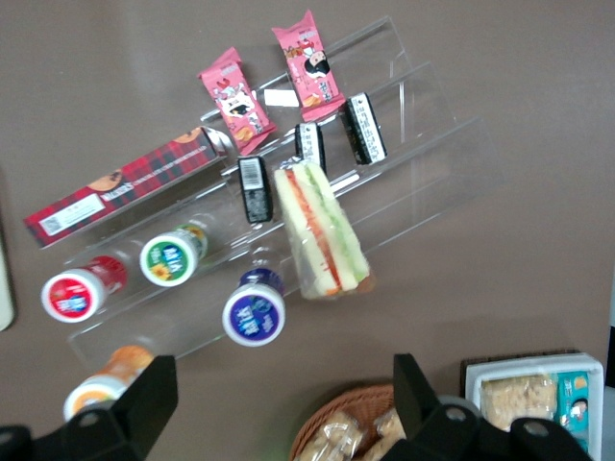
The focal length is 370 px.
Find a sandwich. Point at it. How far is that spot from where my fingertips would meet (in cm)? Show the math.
Where the fingertips would meet: at (288, 358), depth ≈ 15.5 cm
Sandwich: at (332, 264), depth ≈ 31.7 cm
Forward = object depth - fingertip depth = 31.7 - 15.5 = 16.2 cm
Right of the fingertips ≈ 2.7 cm
Down from the fingertips ≈ -2.5 cm
Distance = sqrt(forward^2 + right^2 + down^2) = sqrt(16.2^2 + 2.7^2 + (-2.5)^2) = 16.6 cm
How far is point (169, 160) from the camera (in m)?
0.422
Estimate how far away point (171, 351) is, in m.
0.556
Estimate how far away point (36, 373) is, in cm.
56.9
